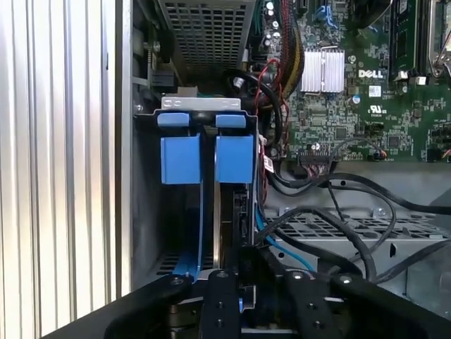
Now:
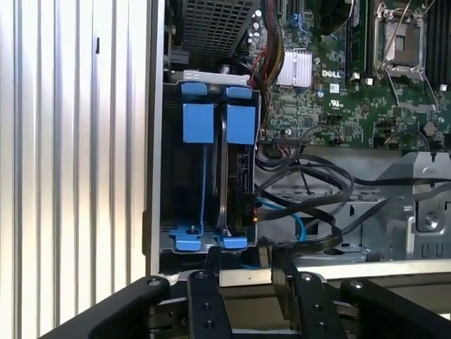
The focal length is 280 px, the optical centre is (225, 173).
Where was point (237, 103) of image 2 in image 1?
[230, 132]
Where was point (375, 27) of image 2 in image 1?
[430, 10]
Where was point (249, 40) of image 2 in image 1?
[267, 42]
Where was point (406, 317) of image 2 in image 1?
on the gripper
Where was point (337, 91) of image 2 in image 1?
[378, 94]
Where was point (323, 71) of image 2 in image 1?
[360, 71]
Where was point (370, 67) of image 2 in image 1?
[422, 62]
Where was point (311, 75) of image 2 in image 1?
[345, 78]
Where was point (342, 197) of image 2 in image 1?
[380, 232]
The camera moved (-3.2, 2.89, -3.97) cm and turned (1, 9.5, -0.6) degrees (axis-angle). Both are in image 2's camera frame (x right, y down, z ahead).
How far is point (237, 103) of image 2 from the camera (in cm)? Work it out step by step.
In image 1: (230, 132)
Lens distortion: small
With the camera's turn undone = (230, 132) rotated by (-1, -9.5, 0.6) degrees = (184, 136)
Shift in x = 184 - 237 = -53 px
Pixels from centre = 184 - 225 = -41 px
Depth = (focal length * move right - pixels from centre * move ahead) / shift = (280 * (-3.2) - (-41) * (-3.97)) / (-53) = (-896 - 162.77) / (-53) = -1058.77 / (-53) = 20.0 cm
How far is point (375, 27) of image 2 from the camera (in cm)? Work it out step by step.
In image 1: (430, 10)
Lens distortion: small
With the camera's turn undone = (430, 10) rotated by (-1, -9.5, 0.6) degrees = (366, 33)
Shift in x = 366 - 375 = -9 px, too small to triangulate
Estimated depth ~ 36.4 cm
